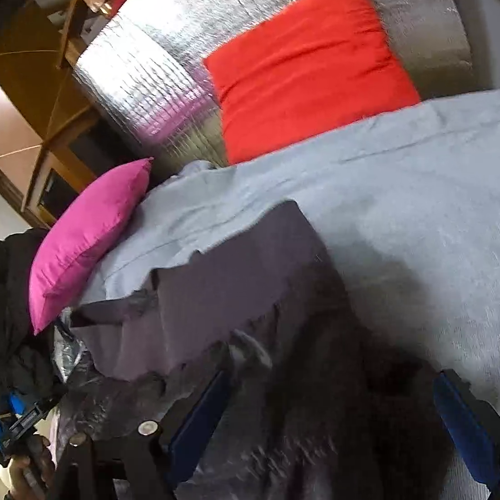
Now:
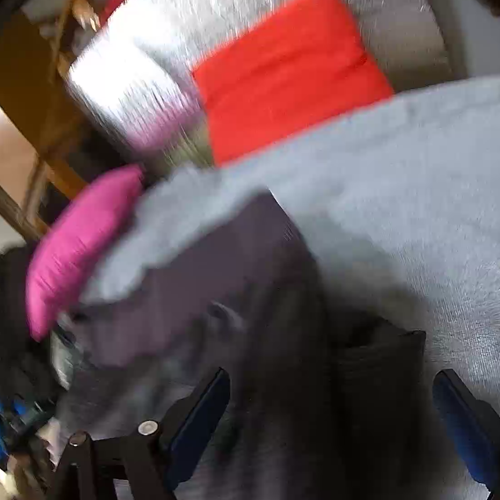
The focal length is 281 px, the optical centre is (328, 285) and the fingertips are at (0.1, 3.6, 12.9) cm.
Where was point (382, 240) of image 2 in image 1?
[417, 264]
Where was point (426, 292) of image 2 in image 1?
[467, 333]
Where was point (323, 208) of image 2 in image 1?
[351, 222]
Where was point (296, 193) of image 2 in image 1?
[321, 202]
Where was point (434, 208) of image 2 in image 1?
[471, 231]
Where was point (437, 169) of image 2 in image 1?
[472, 187]
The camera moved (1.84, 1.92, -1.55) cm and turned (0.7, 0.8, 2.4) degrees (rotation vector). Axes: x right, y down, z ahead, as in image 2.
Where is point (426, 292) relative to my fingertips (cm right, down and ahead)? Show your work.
Match in image 1: (467, 333)
Lens distortion: too large to triangulate
Depth by eye ≈ 16.5 cm
Right of the camera ≈ 6.0 cm
Down from the camera ≈ 0.4 cm
Offset = (right, down, depth) − fingertips = (6.0, 0.4, 16.5) − (0.1, 3.6, 12.9) = (5.9, -3.2, 3.6) cm
Between the fingers? no
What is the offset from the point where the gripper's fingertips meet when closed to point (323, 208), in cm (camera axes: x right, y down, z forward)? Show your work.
Match in image 1: (351, 222)
Lens distortion: small
With the camera's turn undone = (351, 222) rotated by (-0.7, -0.8, -2.4) degrees = (344, 225)
Disparity in x = 344 − 323 = 21 px
Pixels from centre = 344 − 328 = 16 px
Depth = (focal length × move right − pixels from centre × move ahead) / disparity = (281 × 1.84 − 16 × (-1.55)) / 21 = (517.04 − (-24.8)) / 21 = 541.84 / 21 = 25.8 cm
Right of the camera ≈ -0.6 cm
Down from the camera ≈ -7.2 cm
Offset = (right, down, depth) − fingertips = (-0.6, -7.2, 25.8) − (0.1, 3.6, 12.9) = (-0.7, -10.8, 12.9) cm
Between the fingers? no
